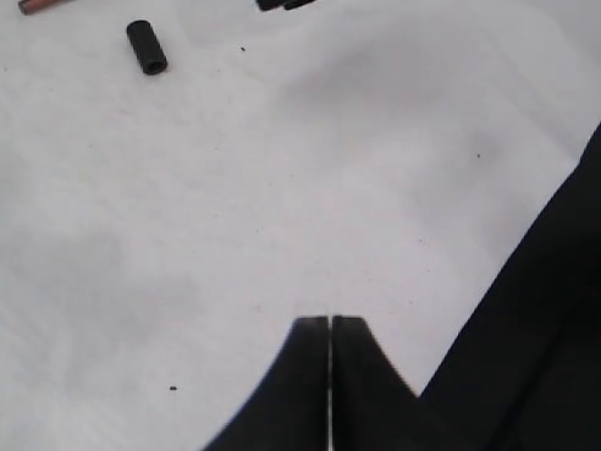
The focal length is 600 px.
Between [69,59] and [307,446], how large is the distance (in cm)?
40.1

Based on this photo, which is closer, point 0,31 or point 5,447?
point 5,447

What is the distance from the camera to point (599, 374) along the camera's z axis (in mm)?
451

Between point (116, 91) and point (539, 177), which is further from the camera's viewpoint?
point (539, 177)

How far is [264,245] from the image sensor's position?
410mm

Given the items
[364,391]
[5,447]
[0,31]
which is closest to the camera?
[364,391]

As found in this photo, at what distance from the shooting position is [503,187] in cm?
49.7

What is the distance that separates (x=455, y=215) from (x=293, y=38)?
0.193 meters

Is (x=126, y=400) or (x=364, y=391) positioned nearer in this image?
(x=364, y=391)

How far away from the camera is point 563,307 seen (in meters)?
0.466

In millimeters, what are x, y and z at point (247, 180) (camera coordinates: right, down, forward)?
(-37, -32, 424)

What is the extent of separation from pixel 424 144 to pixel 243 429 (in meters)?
0.433

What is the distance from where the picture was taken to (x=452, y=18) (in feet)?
1.825

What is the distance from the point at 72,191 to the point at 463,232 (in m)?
0.283

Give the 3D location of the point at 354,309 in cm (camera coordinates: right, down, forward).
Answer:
(3.7, 5.8, 41.3)

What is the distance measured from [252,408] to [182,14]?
428 millimetres

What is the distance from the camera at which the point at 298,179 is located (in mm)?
438

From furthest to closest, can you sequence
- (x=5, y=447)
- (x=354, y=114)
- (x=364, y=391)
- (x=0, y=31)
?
(x=354, y=114)
(x=0, y=31)
(x=5, y=447)
(x=364, y=391)

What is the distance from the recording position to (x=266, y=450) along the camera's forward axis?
0.074 m

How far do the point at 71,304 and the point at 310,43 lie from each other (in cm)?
27.4

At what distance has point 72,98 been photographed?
1.333 feet

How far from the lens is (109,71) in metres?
0.423

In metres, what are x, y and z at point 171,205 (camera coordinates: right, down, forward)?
(-0.084, -0.013, 0.400)
